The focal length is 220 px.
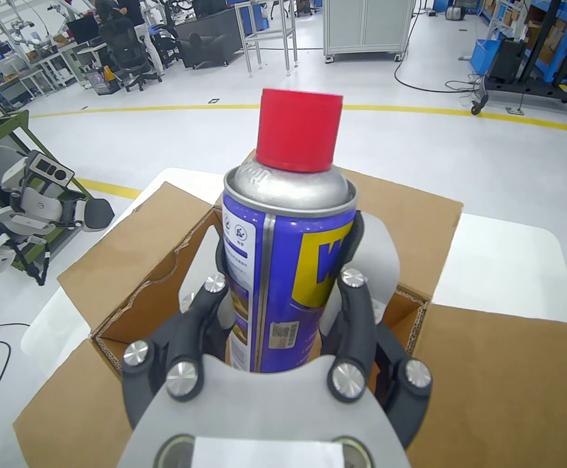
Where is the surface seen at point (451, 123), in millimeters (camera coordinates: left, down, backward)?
(-1348, -883, -1682)

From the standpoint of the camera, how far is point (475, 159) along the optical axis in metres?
1.421

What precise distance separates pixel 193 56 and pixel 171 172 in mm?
3818

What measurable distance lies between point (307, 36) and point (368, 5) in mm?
1782

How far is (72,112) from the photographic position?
2.982 metres

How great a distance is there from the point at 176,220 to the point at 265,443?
12.79 inches

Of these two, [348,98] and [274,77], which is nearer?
[348,98]

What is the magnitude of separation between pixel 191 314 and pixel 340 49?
3.438m

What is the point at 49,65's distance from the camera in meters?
3.146

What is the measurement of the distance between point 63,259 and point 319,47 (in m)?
4.049

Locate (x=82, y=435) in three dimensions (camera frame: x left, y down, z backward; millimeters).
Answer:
(198, 201, -187)

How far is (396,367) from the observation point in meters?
0.070

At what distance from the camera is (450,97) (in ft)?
6.247

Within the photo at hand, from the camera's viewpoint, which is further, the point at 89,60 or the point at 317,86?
the point at 89,60

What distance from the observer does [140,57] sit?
2940mm

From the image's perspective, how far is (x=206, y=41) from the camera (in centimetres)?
303.7

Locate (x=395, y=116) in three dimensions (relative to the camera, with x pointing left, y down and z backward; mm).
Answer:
(-953, -1010, -1830)

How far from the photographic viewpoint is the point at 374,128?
177.2 centimetres

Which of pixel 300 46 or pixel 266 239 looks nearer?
pixel 266 239

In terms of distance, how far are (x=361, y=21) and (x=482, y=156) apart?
2063 millimetres

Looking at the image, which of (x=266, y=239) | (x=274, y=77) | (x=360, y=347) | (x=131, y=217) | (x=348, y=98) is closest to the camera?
(x=360, y=347)

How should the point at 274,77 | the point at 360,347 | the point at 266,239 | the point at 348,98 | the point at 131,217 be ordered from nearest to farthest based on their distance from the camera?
the point at 360,347 → the point at 266,239 → the point at 131,217 → the point at 348,98 → the point at 274,77

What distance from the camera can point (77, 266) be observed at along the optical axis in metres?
0.300
